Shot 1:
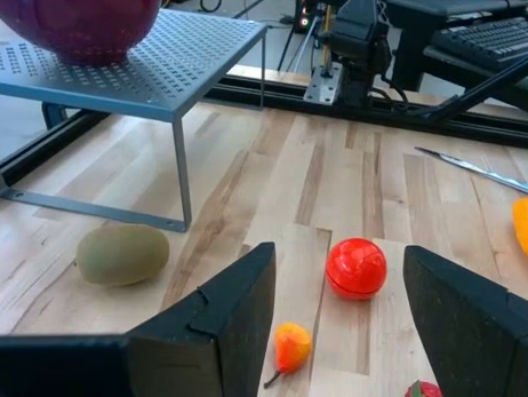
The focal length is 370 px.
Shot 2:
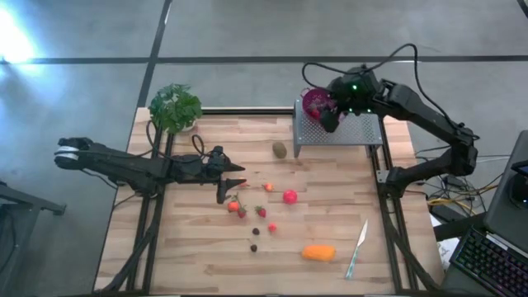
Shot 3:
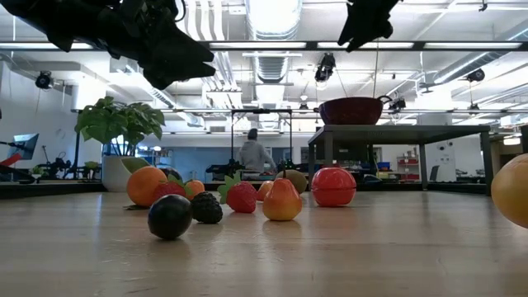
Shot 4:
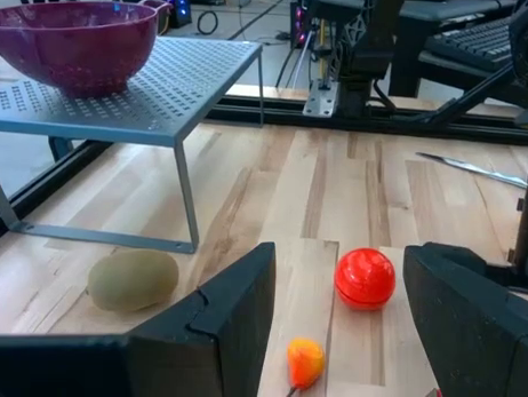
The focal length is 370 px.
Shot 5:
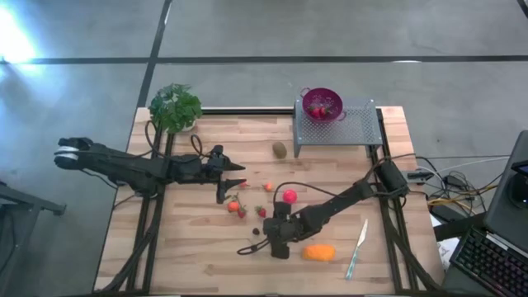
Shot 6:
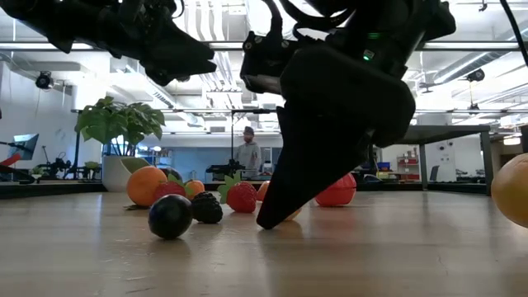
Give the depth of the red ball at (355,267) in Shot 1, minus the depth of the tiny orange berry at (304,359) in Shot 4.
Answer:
4.8 cm
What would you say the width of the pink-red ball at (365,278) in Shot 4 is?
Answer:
5.2 cm
